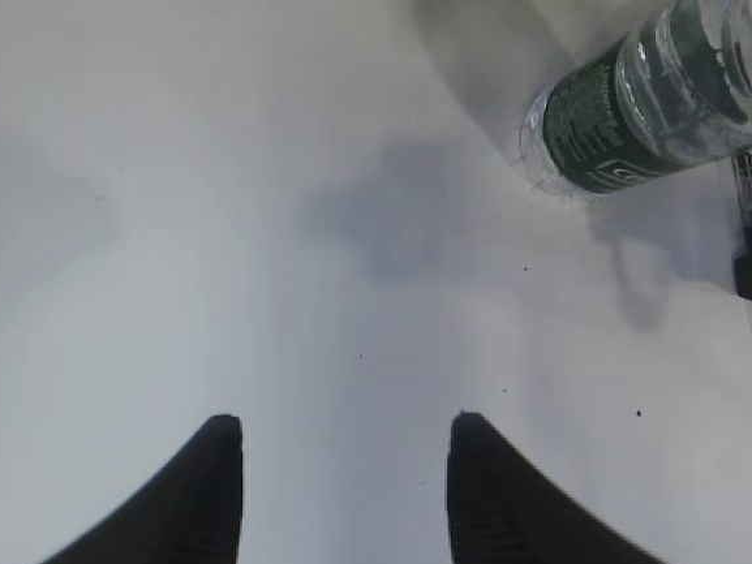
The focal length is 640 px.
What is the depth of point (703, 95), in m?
0.212
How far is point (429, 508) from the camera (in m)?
0.307
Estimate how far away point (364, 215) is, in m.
0.309
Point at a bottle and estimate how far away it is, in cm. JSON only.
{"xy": [661, 107], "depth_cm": 22.7}
